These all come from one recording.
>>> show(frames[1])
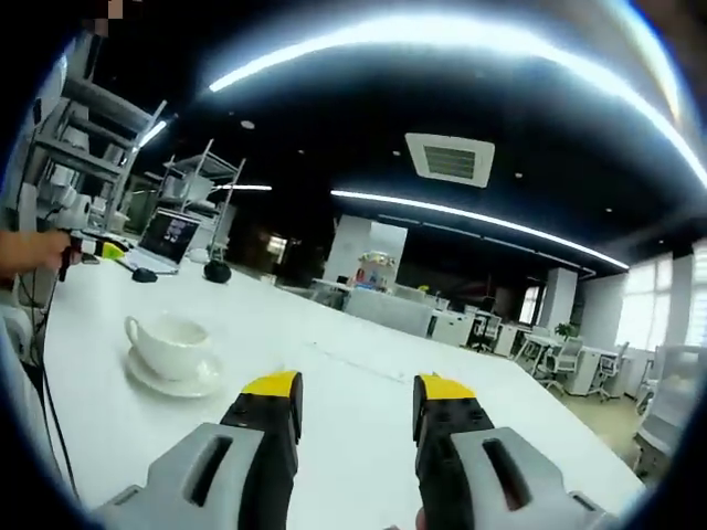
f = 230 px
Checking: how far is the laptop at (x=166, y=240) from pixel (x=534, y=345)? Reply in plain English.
The 3D distance between the laptop at (x=166, y=240) and pixel (x=534, y=345) comes to 4.81 m.
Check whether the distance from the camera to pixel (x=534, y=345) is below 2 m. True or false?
false
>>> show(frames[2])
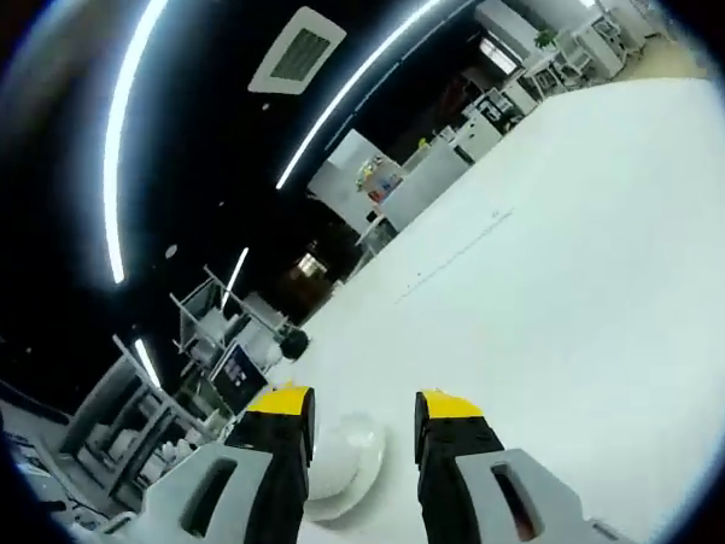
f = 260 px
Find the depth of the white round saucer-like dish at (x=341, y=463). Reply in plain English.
The white round saucer-like dish at (x=341, y=463) has a depth from the camera of 0.24 m.
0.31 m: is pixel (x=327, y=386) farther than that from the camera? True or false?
true
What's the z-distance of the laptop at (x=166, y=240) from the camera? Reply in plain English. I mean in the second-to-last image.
The distance between the camera and the laptop at (x=166, y=240) comes out to 0.77 m.
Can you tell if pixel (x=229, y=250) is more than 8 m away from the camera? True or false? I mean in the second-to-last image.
false
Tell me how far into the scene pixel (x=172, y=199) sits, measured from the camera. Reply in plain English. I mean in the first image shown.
Pixel (x=172, y=199) has a depth from the camera of 2.31 m.
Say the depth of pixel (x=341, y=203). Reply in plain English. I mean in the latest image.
Pixel (x=341, y=203) has a depth from the camera of 5.82 m.
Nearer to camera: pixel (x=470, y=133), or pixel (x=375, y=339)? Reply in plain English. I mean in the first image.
Pixel (x=470, y=133) and pixel (x=375, y=339) differ in depth, and the closer of them is pixel (x=375, y=339).
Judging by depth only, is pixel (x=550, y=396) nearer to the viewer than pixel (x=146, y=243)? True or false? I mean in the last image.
true
